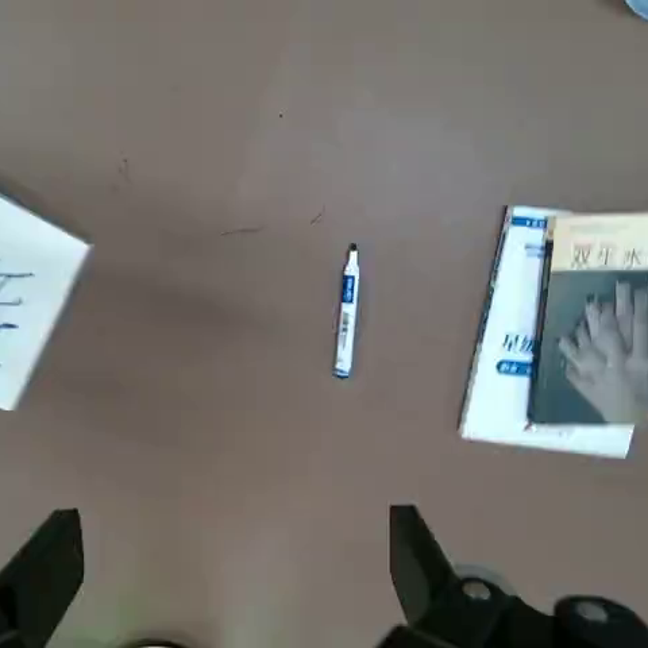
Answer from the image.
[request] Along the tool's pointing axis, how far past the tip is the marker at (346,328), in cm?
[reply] 37.1
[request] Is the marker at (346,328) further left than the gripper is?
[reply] No
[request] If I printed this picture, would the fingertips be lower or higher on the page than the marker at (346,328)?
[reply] Lower
